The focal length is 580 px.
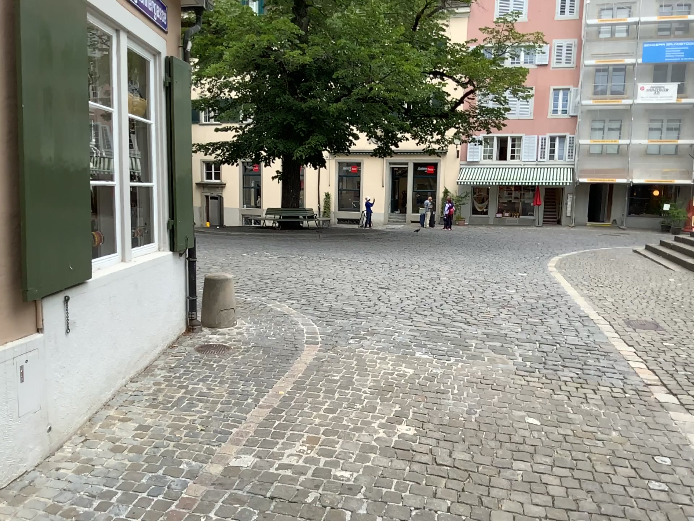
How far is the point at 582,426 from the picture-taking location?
12.1 ft

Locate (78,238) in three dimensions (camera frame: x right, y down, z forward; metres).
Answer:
(-1.39, -0.12, 3.04)

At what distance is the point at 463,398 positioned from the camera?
4062mm

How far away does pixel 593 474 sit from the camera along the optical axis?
303 cm

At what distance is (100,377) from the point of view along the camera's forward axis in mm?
3359

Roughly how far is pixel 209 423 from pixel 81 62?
2.07m

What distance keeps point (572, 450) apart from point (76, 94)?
3294 millimetres

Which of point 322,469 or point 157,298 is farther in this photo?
point 157,298

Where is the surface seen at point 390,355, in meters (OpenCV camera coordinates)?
(0.42, 0.81, 4.95)

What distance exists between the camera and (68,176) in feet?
9.34

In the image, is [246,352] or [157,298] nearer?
[157,298]

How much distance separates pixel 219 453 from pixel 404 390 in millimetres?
1574

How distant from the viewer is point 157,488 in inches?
104

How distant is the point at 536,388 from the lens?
438cm

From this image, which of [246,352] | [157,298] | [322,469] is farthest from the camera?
[246,352]

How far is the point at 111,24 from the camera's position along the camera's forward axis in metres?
3.49

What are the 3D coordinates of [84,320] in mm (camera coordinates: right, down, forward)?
(-1410, 325, 3158)

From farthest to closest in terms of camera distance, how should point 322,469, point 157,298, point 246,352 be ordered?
point 246,352 → point 157,298 → point 322,469

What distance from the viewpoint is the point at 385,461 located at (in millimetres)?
3049

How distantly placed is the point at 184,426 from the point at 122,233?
144 centimetres

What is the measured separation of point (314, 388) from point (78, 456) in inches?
65.3

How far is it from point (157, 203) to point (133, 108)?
79 cm
